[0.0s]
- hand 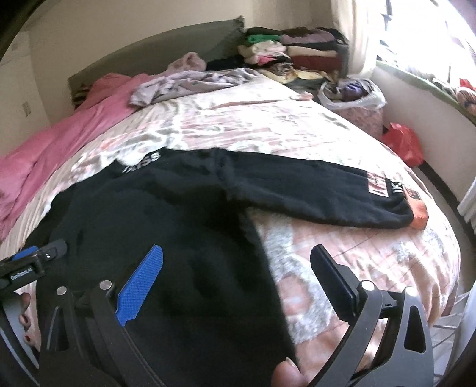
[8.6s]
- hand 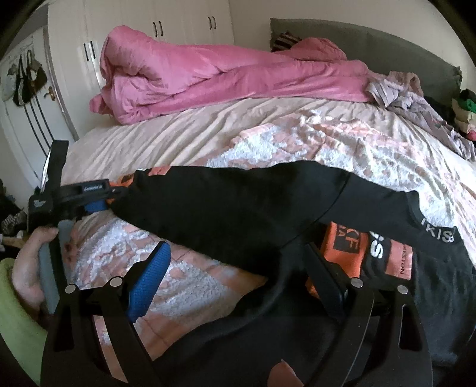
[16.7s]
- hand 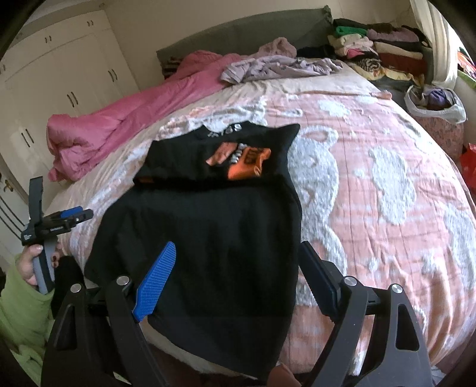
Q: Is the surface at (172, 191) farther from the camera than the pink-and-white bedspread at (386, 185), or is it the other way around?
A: surface at (172, 191)
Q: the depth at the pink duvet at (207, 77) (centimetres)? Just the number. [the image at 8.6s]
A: 59.6
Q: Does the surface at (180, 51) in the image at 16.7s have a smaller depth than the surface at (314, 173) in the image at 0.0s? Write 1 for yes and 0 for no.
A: 0
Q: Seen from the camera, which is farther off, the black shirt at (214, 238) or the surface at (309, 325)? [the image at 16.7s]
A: black shirt at (214, 238)
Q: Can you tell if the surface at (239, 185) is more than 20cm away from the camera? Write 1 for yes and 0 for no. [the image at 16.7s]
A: 1
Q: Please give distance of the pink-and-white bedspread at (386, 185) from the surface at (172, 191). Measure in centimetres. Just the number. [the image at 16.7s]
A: 37.6
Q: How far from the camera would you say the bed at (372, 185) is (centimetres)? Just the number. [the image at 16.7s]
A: 21.7
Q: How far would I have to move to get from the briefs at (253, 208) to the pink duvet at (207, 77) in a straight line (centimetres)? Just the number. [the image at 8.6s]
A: 62.4
